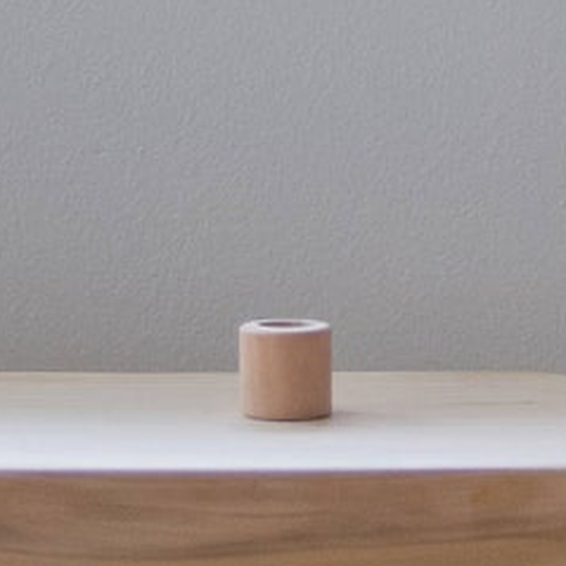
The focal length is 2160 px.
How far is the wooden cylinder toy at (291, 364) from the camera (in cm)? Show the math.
Endpoints: (285, 319), (285, 422)
Actual span ~ 5.9 cm
Span in pixels = 422 - 319 = 103 px
Depth = focal length * actual span / span in pixels = 2160 * 5.9 / 103 = 123.7 cm
